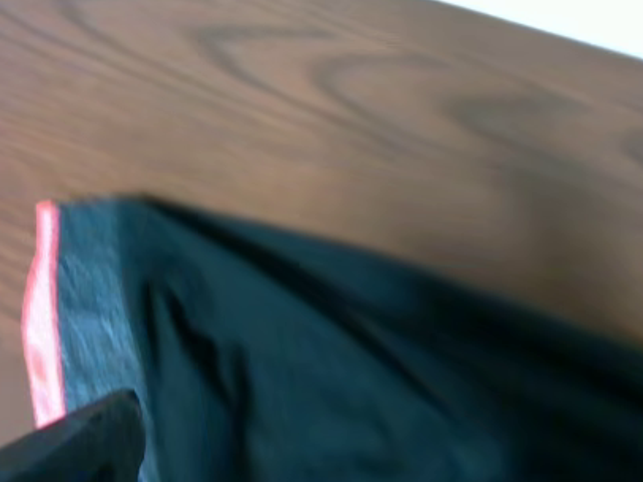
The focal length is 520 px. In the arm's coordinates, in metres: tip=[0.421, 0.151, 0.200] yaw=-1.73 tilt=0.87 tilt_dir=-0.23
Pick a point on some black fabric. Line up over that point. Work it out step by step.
Black fabric: pixel (377, 405)
Going straight down, the gripper lands at: (362, 468)
Offset right in the picture ≈ 0.007 m
Offset up in the picture ≈ 0.033 m
Picture right, in the arm's axes = (cos(yaw), sin(yaw)) = (cos(-1.73), sin(-1.73)) = (-0.159, -0.987)
Picture up, in the arm's axes = (-sin(yaw), cos(yaw)) = (0.987, -0.159)
Move = offset right × picture right + offset up × picture up = 0.007 × (-0.159, -0.987) + 0.033 × (0.987, -0.159) = (0.031, -0.012) m
Target = tip + move = (0.421, 0.151) + (0.031, -0.012) = (0.452, 0.139) m
Distance to move = √(0.031² + (-0.012)²) = 0.033 m
Lined up before moving (within 0.02 m)? 0.033 ≥ 0.02, so no
